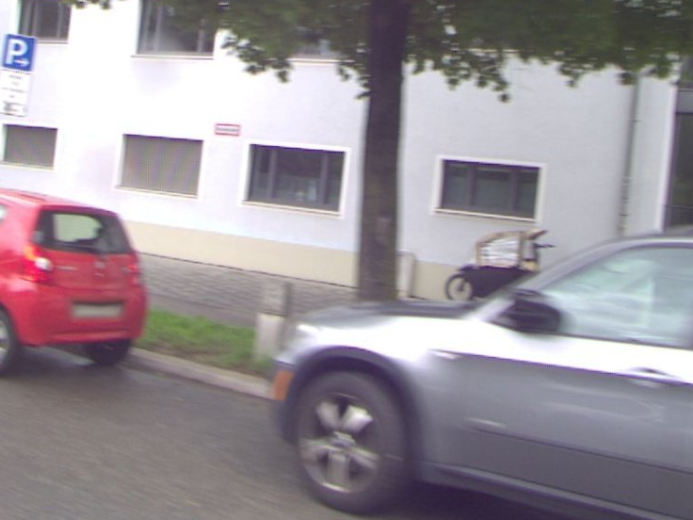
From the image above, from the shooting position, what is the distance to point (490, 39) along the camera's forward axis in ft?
31.8

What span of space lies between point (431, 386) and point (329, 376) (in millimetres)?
890

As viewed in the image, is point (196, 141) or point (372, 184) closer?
point (372, 184)

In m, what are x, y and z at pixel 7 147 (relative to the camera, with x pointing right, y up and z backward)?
(-7.93, 2.53, -21.25)

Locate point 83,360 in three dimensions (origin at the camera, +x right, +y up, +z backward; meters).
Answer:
(-2.47, -0.90, -8.61)

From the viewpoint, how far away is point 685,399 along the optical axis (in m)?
4.40

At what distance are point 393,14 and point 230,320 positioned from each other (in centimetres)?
401

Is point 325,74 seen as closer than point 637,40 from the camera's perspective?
No

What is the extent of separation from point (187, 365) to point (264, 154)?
11.2 meters

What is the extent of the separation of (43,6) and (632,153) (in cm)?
1503

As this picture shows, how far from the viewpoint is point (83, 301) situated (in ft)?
25.4

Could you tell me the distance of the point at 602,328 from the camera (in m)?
4.81

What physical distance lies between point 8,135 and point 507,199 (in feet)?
39.4

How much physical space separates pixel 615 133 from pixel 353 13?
6514mm

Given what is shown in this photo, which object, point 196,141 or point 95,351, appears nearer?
point 95,351

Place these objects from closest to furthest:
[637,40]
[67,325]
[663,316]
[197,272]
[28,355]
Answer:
[663,316], [67,325], [28,355], [637,40], [197,272]

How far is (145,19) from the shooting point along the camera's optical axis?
19.6 metres

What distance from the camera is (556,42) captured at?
942 centimetres

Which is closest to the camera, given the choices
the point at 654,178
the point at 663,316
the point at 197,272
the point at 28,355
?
the point at 663,316

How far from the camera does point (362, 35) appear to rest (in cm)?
996

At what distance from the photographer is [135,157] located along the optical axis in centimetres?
1953

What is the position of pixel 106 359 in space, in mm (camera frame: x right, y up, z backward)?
(-2232, -885, -8573)

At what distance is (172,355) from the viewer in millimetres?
9057
